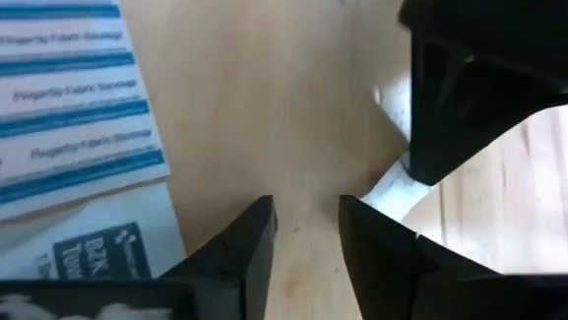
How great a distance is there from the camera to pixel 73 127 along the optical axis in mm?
85

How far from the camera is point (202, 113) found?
103 mm

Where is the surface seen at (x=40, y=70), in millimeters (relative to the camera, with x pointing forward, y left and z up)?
(84, 64, 24)

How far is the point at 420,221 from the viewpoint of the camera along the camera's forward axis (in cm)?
14.0

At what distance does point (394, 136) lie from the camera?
0.14 m

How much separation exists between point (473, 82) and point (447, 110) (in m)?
0.01

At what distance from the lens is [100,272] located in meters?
0.08

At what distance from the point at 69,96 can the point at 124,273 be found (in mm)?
50

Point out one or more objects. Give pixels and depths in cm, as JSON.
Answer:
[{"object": "dark-printed packet", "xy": [106, 253], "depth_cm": 8.3}, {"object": "striped strip packet", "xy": [52, 91], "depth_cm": 8.4}]

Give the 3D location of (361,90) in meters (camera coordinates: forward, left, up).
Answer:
(0.138, -0.033, 0.030)

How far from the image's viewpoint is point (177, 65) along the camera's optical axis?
0.10 meters

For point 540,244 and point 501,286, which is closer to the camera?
point 501,286

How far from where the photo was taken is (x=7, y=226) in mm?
75

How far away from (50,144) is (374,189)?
0.360 ft

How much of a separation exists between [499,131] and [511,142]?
10.3 centimetres

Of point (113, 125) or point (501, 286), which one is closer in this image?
point (501, 286)

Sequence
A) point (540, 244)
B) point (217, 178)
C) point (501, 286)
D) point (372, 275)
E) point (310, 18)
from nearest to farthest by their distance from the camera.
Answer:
1. point (501, 286)
2. point (372, 275)
3. point (217, 178)
4. point (310, 18)
5. point (540, 244)

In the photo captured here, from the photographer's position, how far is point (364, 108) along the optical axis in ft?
0.45
